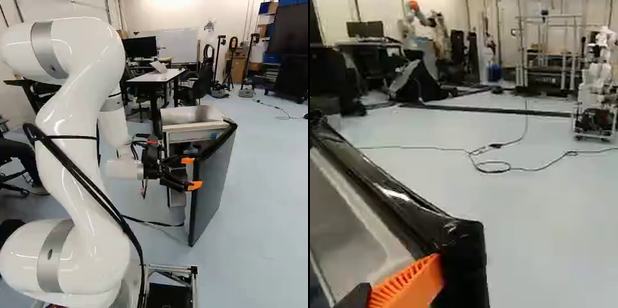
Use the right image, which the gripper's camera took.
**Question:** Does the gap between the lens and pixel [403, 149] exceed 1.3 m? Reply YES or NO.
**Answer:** YES

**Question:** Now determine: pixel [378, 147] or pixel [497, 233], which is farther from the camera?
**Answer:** pixel [378, 147]

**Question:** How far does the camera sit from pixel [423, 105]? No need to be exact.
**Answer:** ~5.5 m

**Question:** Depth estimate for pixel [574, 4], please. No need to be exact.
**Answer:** ~7.2 m

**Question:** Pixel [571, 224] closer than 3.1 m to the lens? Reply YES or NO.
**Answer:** YES

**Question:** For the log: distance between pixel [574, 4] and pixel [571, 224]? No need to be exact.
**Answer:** ~7.6 m

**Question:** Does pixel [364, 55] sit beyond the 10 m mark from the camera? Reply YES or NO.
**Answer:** NO

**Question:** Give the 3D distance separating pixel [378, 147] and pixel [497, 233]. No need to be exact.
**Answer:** ~2.1 m

